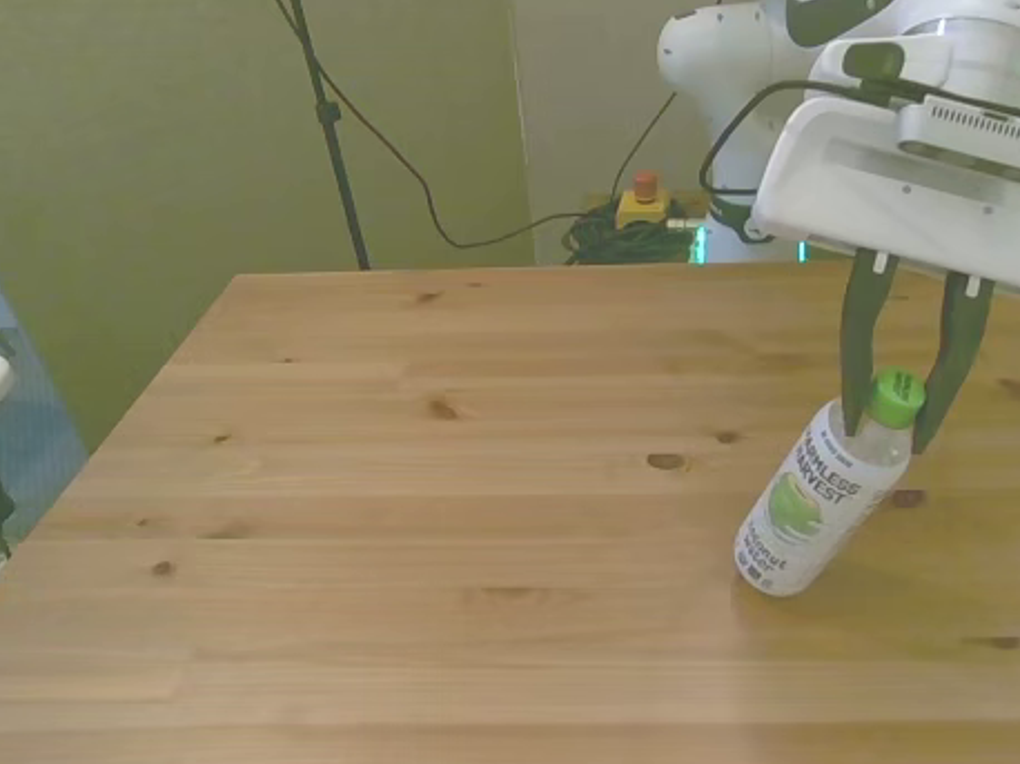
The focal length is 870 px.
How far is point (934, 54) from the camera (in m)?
0.458
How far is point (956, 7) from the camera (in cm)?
46.3
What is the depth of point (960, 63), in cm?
45.4
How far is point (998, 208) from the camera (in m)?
0.469
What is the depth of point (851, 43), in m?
0.534
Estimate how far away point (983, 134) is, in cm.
46.1
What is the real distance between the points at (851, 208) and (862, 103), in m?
0.056
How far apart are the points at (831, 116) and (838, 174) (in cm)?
3.1
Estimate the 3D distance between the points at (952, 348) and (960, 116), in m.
0.123
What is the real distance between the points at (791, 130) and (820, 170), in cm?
2.7
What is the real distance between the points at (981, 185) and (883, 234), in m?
0.060
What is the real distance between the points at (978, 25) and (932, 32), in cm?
2.4
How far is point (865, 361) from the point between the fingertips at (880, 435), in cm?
4.2
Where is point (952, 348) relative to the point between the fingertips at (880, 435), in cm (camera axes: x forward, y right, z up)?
-0.8, 3.6, 4.8
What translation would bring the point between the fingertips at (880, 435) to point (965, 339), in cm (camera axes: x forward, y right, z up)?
-0.8, 4.3, 5.3
